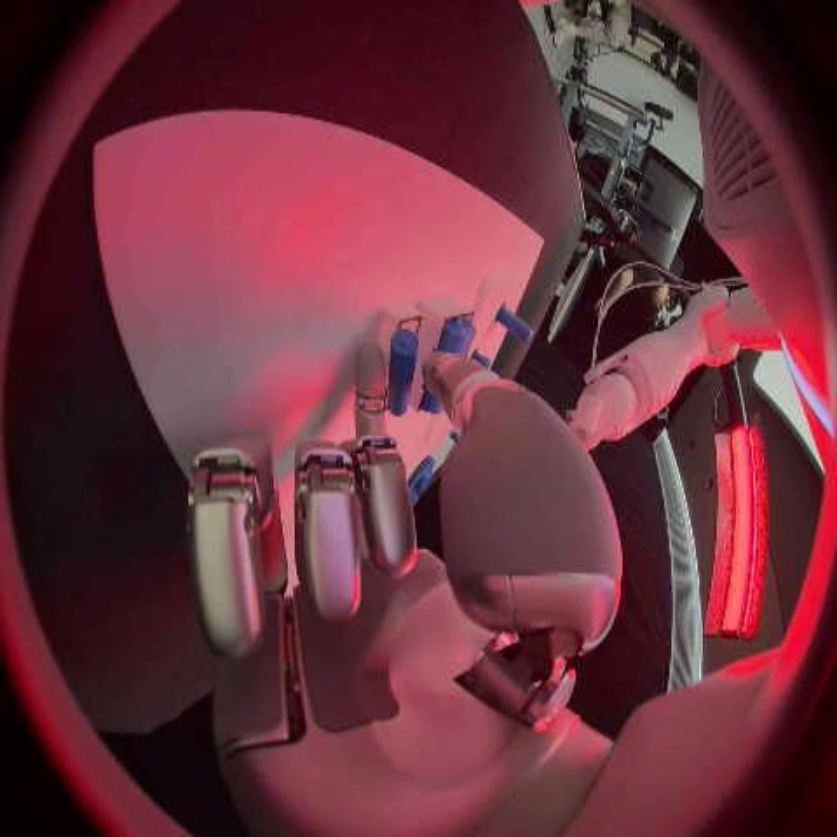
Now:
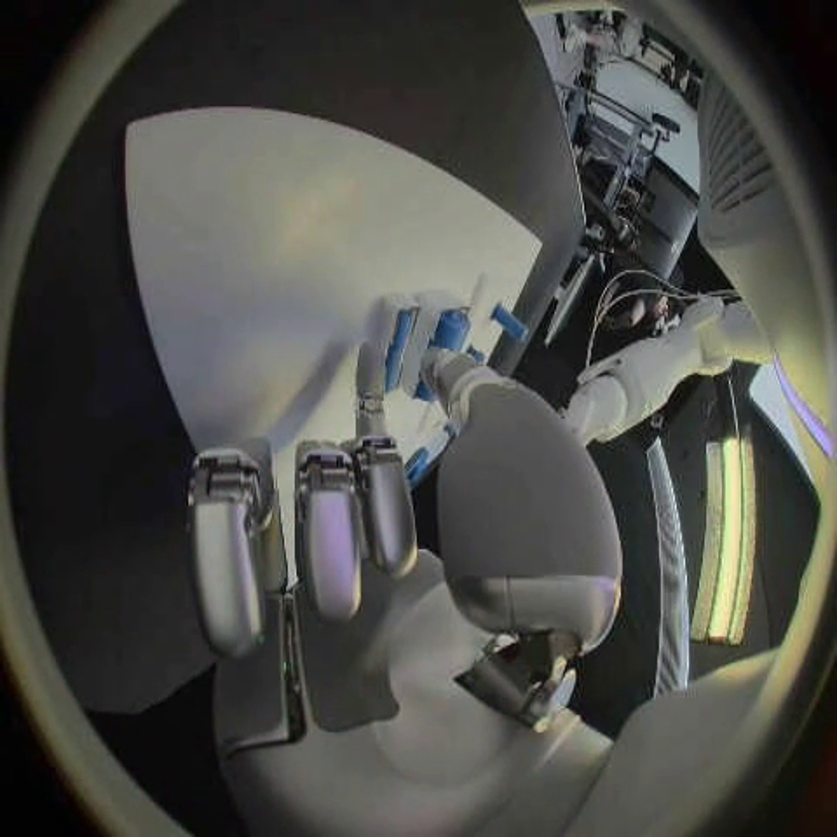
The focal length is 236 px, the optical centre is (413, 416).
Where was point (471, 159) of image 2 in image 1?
[470, 157]
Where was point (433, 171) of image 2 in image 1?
[432, 171]
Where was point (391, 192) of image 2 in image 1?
[389, 194]
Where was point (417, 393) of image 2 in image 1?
[422, 404]
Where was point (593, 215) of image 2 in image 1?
[592, 209]
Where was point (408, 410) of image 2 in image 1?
[413, 421]
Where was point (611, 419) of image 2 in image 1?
[620, 417]
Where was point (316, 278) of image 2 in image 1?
[312, 289]
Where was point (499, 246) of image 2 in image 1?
[501, 247]
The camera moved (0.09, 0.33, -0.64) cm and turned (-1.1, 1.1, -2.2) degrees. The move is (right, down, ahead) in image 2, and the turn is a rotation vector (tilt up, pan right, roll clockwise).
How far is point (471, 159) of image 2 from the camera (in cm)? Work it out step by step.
Match in image 1: (470, 157)
Lens distortion: too large to triangulate
Estimated depth ≈ 10.8 cm
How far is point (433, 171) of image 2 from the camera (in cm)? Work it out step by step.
Match in image 1: (432, 171)
Lens distortion: small
With the camera's turn undone = (432, 171) rotated by (1.1, -1.1, 2.2) degrees = (437, 163)
Shift in y = 163 - 171 = -8 px, too small to triangulate
Estimated depth ≈ 9.8 cm
